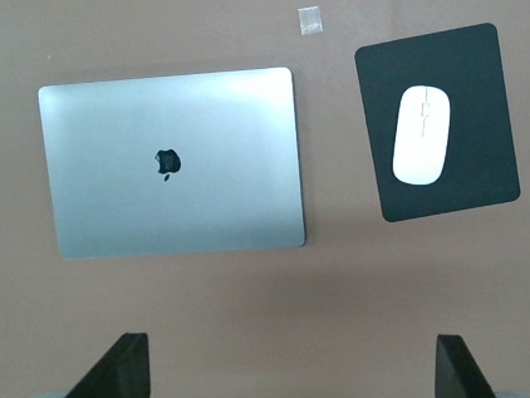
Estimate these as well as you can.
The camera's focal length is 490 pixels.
Still short of the silver laptop located at 178,163 after the jaws advance 20 centimeters straight ahead? yes
Please say distance from gripper finger tip until the mouse located at 425,109. Report lengths in cm. Number only. 43.5
How do I reposition the tool tip sideways and up or down so it's aimed at the silver laptop located at 178,163 (cm)? left 16.1; up 2.5
